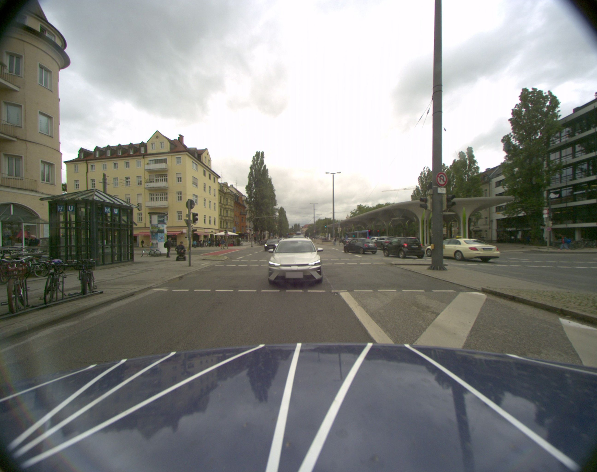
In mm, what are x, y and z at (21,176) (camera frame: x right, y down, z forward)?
(-20612, -4537, 15510)

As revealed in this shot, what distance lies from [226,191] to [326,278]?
58.7 metres

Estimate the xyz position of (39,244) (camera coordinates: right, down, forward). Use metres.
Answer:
(-18.46, 0.45, 14.85)

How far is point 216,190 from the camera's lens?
173 feet

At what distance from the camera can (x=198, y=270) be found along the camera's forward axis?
11580 mm

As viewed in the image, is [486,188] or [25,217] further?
[486,188]

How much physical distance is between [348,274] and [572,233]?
57222 millimetres

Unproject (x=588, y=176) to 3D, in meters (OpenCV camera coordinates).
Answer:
(44.81, -9.51, 32.55)

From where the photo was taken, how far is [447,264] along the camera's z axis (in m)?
12.2

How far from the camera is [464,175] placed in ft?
181

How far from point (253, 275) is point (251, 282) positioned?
1.70m

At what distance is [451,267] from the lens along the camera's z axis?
10852 mm

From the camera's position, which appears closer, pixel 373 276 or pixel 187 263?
pixel 373 276

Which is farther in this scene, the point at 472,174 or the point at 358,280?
the point at 472,174

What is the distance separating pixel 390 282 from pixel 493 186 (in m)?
67.0

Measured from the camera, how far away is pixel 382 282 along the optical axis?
291 inches

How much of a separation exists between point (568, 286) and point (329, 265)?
866 cm

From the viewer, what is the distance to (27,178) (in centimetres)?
1564

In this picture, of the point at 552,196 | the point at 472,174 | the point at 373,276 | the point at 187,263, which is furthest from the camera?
the point at 472,174

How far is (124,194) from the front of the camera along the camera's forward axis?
4110cm

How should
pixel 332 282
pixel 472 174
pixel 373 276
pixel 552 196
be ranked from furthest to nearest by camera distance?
pixel 472 174 → pixel 552 196 → pixel 373 276 → pixel 332 282

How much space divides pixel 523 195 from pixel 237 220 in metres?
70.3

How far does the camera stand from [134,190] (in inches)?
1601
